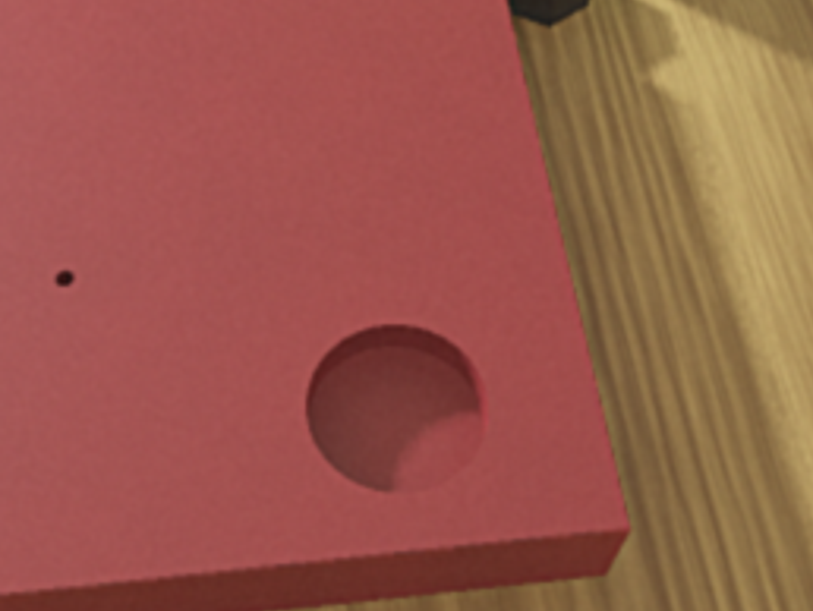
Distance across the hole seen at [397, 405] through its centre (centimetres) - 4.0 cm
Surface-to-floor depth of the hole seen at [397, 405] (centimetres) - 1.1 cm
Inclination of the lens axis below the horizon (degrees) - 61 degrees
